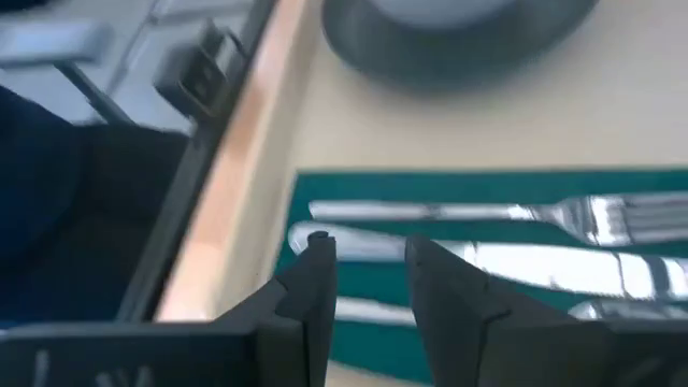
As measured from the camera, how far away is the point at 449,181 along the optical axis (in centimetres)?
21.6

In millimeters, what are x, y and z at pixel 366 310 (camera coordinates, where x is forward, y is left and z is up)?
(195, -14, -65)

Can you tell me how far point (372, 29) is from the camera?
0.272 metres

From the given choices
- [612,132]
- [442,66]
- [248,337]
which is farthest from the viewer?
[442,66]

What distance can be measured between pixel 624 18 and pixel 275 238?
0.276m

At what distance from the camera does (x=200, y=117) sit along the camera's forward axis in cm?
29.5

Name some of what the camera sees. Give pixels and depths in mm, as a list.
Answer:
- knife (538,263): 176 mm

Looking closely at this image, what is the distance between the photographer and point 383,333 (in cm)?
18.6

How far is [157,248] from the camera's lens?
0.261 metres

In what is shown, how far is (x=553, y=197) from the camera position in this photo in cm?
19.2

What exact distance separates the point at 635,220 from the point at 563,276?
0.047m

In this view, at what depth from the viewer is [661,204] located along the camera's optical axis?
172 millimetres

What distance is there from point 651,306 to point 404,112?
0.174 m

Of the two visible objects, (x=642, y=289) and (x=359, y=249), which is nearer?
(x=642, y=289)

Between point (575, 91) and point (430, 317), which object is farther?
point (575, 91)

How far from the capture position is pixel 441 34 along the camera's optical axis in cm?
25.1

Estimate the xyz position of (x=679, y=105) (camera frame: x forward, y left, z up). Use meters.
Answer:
(0.196, -0.193, 0.050)

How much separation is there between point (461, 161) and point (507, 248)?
6.3cm
